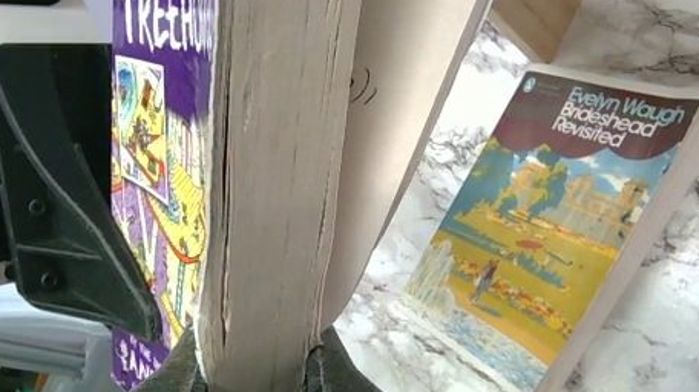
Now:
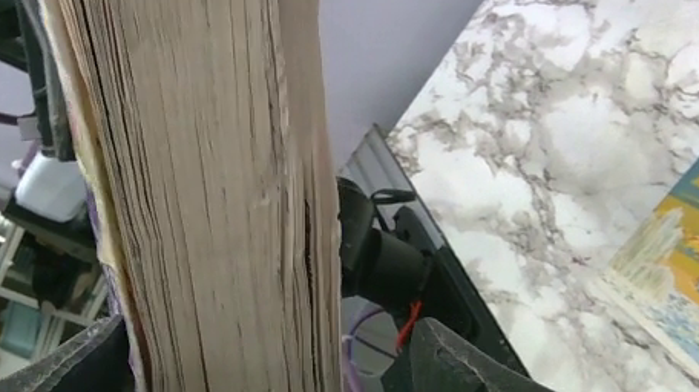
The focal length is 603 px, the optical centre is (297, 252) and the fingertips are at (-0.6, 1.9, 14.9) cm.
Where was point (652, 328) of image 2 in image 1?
[445, 338]
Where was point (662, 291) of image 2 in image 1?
[448, 308]
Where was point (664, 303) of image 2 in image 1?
[450, 317]
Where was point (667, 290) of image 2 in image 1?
[451, 306]
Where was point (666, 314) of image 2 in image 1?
[453, 326]
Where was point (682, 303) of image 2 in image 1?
[463, 316]
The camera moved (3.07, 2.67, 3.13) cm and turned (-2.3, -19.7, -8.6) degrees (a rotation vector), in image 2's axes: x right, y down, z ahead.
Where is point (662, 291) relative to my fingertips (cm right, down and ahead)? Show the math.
In image 1: (448, 308)
Lens distortion: small
Without the rotation = (448, 308) rotated by (2.3, 19.7, 8.6) degrees = (687, 333)
Disparity in y = 333 − 291 = 42 px
Pixels from centre = 333 − 252 = 81 px
Depth = (focal length × move down − pixels from centre × move ahead) ÷ disparity = (603 × 2.67 − 81 × 3.13) ÷ 42 = (1610.01 − 253.53) ÷ 42 = 1356.48 ÷ 42 = 32.3 cm
Right of the camera ≈ 19.8 cm
Down from the camera ≈ 2.1 cm
From the fingertips = (right, down, depth) − fingertips = (19.8, 2.1, 32.3) − (-0.6, 1.9, 14.9) = (20.4, 0.2, 17.4) cm
Is that point where the fingertips would close? no
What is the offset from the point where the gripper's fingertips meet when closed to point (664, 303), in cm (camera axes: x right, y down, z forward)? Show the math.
In image 1: (450, 317)
Lens distortion: small
Without the rotation = (450, 317) rotated by (2.3, 19.7, 8.6) degrees = (688, 344)
Disparity in y = 344 − 303 = 41 px
Pixels from centre = 344 − 252 = 92 px
Depth = (focal length × move down − pixels from centre × move ahead) ÷ disparity = (603 × 2.67 − 92 × 3.13) ÷ 41 = (1610.01 − 287.96) ÷ 41 = 1322.05 ÷ 41 = 32.2 cm
Right of the camera ≈ 19.8 cm
Down from the camera ≈ 2.8 cm
From the fingertips = (right, down, depth) − fingertips = (19.8, 2.8, 32.2) − (-0.6, 1.9, 14.9) = (20.4, 0.9, 17.3) cm
Is that point where the fingertips would close? no
